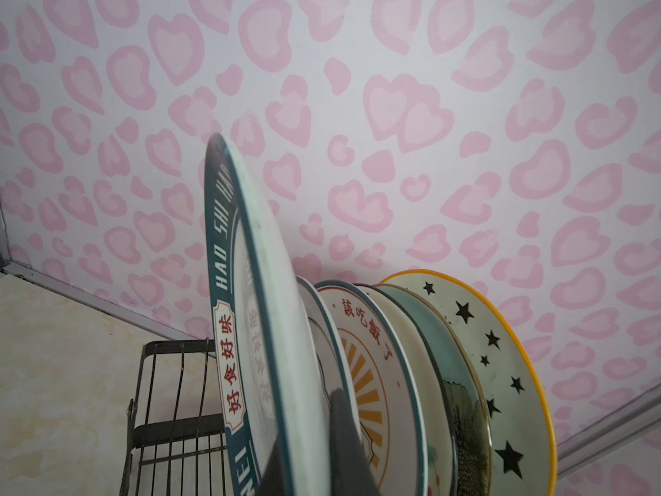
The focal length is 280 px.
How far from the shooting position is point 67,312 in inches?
18.71

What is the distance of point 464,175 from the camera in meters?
0.39

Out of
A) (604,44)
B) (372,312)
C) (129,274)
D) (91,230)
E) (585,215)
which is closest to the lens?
(372,312)

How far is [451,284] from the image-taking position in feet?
0.85

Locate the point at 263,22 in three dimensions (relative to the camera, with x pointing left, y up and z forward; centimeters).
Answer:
(8.2, 25.6, 33.2)

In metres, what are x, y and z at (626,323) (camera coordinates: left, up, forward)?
(-0.465, -0.111, 0.463)

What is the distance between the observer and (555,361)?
0.51 m

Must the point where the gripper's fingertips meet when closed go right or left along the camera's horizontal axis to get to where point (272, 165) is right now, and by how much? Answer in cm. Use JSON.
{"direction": "left", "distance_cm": 8.0}

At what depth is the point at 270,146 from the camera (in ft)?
1.29

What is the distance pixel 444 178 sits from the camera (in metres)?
0.40

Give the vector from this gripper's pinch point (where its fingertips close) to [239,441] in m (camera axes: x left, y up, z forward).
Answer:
(0.054, -0.069, 0.086)

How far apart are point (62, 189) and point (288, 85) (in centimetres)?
42.0

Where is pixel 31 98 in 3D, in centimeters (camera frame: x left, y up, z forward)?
(44.0, 20.6, 38.2)

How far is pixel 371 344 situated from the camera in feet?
0.67

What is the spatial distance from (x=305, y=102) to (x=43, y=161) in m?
0.44

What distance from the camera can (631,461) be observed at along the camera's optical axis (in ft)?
1.72

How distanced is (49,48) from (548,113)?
2.141ft

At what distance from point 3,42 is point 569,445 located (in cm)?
114.8

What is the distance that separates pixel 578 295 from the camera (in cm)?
45.1

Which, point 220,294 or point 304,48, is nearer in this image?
point 220,294

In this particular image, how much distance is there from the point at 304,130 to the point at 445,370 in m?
0.32

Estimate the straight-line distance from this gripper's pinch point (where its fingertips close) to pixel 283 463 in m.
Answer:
0.03

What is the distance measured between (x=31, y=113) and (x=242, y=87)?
334 millimetres

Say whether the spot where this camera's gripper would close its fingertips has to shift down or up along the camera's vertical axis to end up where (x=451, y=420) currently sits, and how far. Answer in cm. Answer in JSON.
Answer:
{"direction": "down", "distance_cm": 4.2}

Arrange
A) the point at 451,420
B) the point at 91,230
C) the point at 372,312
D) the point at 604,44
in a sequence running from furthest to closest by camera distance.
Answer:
the point at 91,230
the point at 604,44
the point at 372,312
the point at 451,420

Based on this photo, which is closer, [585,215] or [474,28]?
[474,28]

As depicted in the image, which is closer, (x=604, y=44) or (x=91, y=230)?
(x=604, y=44)
